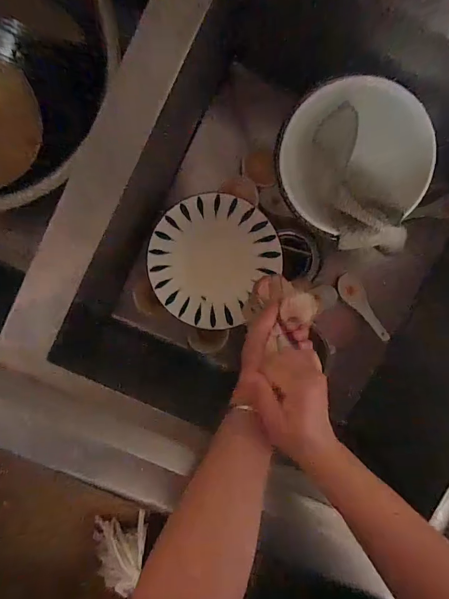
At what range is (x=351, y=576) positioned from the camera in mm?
305

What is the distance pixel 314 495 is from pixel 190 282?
1.063 feet

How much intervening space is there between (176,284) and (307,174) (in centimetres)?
23.7

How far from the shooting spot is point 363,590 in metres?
0.30

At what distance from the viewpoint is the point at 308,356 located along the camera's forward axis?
37.0cm

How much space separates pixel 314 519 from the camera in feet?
1.09

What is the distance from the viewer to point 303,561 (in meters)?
0.31

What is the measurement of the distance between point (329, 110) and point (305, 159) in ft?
0.20

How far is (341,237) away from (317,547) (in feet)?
1.10

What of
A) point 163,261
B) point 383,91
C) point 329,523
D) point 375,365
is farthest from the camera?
point 375,365

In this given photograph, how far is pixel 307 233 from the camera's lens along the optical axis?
1.956ft

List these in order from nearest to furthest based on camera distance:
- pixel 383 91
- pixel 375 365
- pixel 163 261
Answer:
pixel 383 91 → pixel 163 261 → pixel 375 365

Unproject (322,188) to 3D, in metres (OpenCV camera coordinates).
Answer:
(0.123, -0.140, 0.461)

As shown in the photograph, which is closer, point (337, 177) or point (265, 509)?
point (265, 509)

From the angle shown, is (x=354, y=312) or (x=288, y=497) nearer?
(x=288, y=497)

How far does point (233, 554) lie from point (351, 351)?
0.38 m

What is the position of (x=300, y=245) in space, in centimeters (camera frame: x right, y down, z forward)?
(12.5, -8.8, 59.9)

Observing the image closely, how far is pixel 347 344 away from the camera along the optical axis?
0.60 meters

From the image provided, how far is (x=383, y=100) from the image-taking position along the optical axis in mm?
434

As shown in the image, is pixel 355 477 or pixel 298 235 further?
pixel 298 235

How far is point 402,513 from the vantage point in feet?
1.09

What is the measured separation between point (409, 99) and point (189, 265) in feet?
1.14

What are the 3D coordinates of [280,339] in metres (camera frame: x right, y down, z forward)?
(0.062, 0.044, 0.402)
